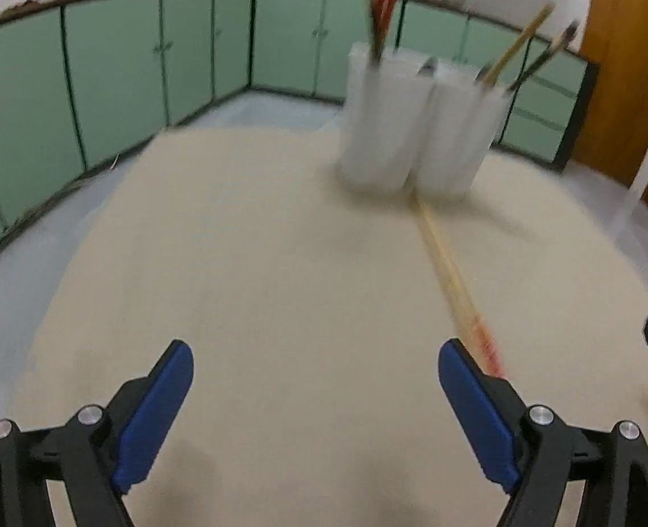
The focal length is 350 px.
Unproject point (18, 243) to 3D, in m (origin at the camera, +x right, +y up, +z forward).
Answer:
(-1.082, 0.061, 0.880)

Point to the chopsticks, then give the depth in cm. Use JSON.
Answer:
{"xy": [456, 297], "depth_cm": 23.6}

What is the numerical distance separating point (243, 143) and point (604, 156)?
288.3cm

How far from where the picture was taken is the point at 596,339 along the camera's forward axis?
219mm

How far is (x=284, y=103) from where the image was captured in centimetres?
201.7

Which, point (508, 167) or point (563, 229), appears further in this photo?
point (508, 167)

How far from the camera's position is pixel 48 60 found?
2.453 ft

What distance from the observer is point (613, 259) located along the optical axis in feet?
1.003

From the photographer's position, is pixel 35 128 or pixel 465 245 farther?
pixel 35 128

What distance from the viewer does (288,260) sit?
249mm

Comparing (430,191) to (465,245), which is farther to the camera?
(430,191)

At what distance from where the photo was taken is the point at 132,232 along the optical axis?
252 millimetres

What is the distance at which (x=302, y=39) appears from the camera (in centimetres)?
182.5

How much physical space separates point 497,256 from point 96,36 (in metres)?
1.436

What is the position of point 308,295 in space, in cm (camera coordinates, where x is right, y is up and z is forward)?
(-1.0, -2.1, 22.8)

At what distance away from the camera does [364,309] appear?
0.224 metres

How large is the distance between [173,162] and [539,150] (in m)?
2.115

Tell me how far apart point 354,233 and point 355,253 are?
0.077 feet
